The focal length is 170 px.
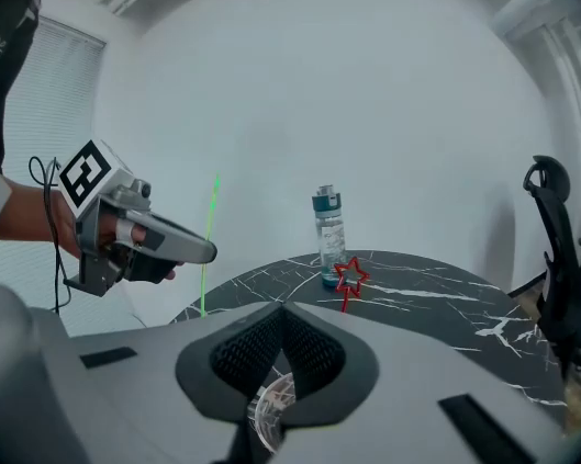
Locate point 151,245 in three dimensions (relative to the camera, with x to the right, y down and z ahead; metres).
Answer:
(-0.137, 0.015, 0.134)

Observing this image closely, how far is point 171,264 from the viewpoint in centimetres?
17.0

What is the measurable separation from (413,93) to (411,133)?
0.20 meters

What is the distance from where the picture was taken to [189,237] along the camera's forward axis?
6.21 inches

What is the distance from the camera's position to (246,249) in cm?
77.5

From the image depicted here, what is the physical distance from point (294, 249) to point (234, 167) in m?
0.47

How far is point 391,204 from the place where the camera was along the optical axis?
0.66 m

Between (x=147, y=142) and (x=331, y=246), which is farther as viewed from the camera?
(x=147, y=142)

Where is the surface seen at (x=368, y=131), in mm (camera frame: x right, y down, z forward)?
(336, -425, 597)

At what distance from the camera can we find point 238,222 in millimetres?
750

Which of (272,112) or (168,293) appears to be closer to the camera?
(272,112)

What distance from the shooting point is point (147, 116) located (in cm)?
67.6

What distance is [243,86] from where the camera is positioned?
60.2 centimetres

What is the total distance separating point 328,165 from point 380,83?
18.19 inches

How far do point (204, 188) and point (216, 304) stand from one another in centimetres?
56.0

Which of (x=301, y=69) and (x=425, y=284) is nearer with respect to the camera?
(x=425, y=284)

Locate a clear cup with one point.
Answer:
[268,411]

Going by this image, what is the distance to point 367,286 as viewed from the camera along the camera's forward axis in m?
0.40
